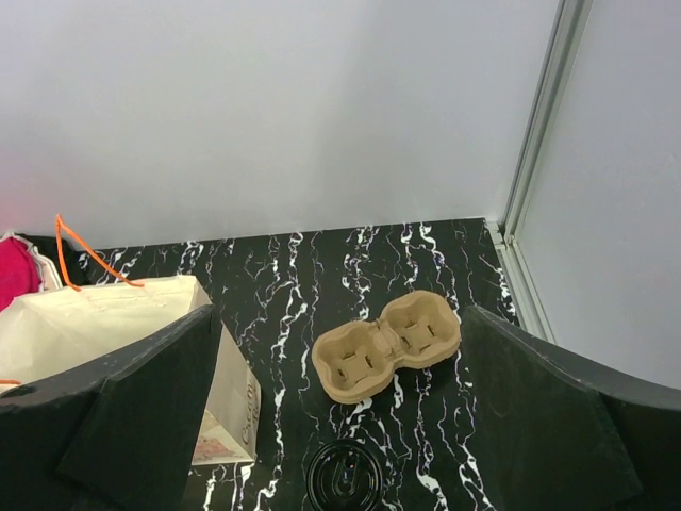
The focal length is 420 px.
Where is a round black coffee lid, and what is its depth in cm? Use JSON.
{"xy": [344, 473], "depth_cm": 49.0}
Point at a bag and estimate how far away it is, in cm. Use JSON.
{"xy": [55, 330], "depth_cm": 49.0}
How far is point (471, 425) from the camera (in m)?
0.575
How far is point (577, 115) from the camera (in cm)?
55.5
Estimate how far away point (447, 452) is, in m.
0.555
